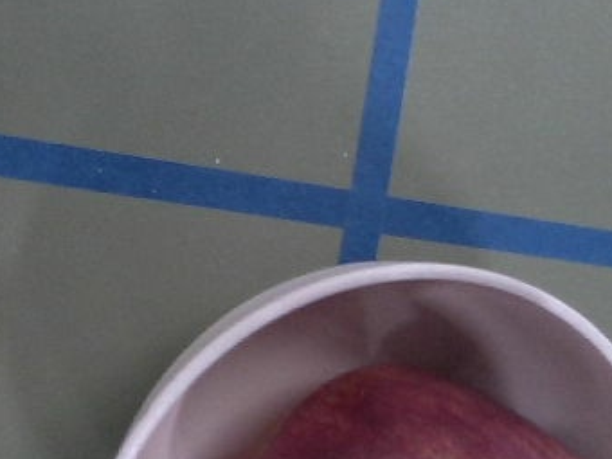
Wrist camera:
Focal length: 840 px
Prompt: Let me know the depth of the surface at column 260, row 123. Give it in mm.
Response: Roughly 208 mm

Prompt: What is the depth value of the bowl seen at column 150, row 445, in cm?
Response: Roughly 20.3 cm

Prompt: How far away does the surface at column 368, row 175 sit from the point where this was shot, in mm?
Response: Roughly 216 mm

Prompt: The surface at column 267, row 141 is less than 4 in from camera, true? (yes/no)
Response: No

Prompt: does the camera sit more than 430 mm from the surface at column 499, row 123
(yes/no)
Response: No

